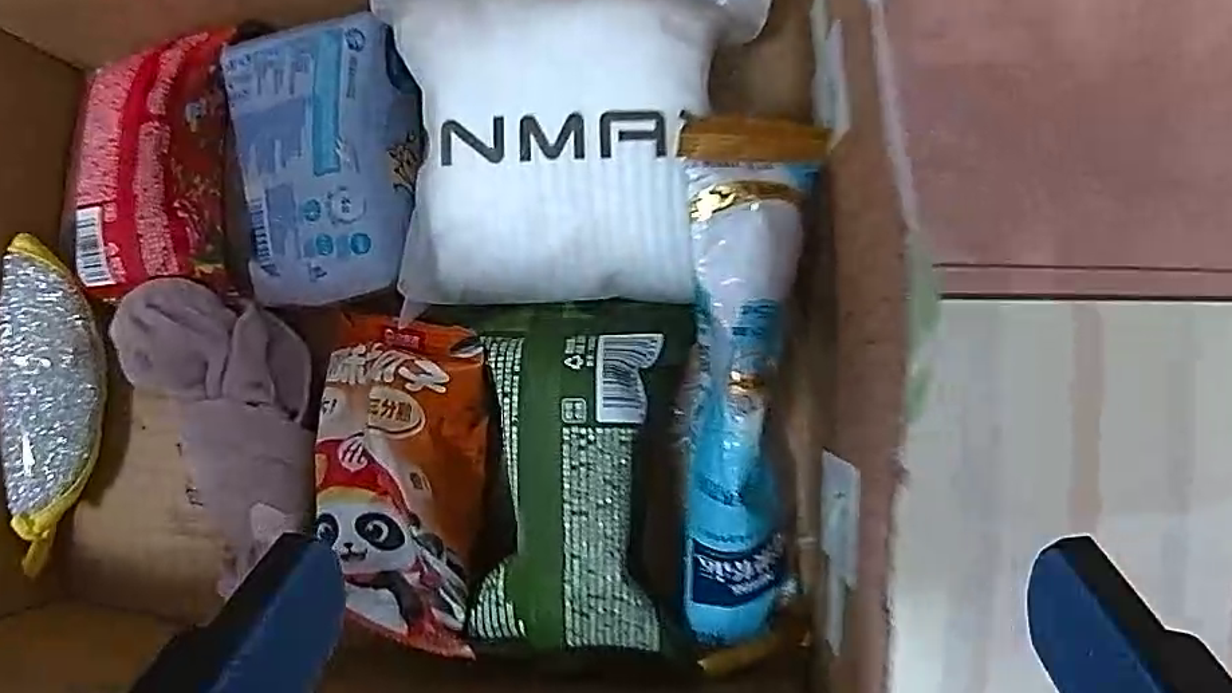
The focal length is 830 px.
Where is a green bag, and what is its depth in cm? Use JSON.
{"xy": [577, 483], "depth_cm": 21.6}
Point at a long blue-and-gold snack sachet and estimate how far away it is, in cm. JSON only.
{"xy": [740, 416], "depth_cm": 21.5}
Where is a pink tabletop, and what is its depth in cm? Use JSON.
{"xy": [1227, 67], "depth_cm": 27.4}
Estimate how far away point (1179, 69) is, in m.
0.276
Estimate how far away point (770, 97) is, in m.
0.275
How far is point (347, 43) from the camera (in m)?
0.250
